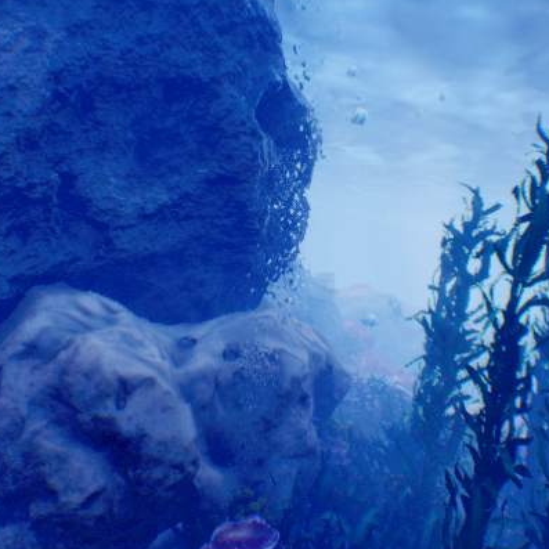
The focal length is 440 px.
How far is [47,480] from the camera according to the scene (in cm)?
518

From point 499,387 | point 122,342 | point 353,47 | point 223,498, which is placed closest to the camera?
point 499,387

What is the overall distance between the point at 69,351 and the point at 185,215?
3.27 meters

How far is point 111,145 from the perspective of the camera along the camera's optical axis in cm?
734

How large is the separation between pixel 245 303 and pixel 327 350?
6.92ft

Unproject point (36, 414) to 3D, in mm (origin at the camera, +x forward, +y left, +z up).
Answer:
(5543, 2835, -1611)

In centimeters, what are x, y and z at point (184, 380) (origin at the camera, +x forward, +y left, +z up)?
(689, 134, -152)

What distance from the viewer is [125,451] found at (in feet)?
17.4

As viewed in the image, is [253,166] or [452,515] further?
[452,515]

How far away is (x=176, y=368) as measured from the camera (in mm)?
7223

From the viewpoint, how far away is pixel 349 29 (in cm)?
1466

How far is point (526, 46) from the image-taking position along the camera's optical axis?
1356cm

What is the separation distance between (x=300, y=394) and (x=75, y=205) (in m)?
4.86

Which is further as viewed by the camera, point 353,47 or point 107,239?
point 353,47

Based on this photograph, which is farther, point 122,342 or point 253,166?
point 253,166

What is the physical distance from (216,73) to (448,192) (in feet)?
120

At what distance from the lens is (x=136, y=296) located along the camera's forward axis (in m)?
8.42

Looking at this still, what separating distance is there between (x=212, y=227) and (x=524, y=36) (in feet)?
39.8

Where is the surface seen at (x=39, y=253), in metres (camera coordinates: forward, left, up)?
(6.90, 3.68, 0.36)

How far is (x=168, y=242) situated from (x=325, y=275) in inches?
629

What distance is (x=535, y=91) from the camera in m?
16.6

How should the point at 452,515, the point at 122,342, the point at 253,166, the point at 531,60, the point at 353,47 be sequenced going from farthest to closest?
the point at 353,47, the point at 531,60, the point at 452,515, the point at 253,166, the point at 122,342

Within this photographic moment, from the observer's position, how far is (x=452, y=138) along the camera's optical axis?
79.8 ft
